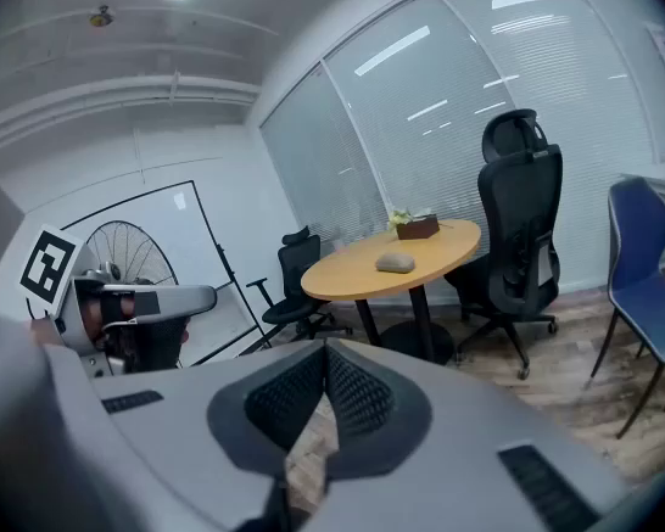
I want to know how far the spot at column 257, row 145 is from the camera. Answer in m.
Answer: 1.81
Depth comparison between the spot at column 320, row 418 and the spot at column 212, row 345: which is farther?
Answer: spot at column 212, row 345
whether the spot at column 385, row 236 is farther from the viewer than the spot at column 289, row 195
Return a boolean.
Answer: false
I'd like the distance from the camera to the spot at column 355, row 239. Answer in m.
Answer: 1.71
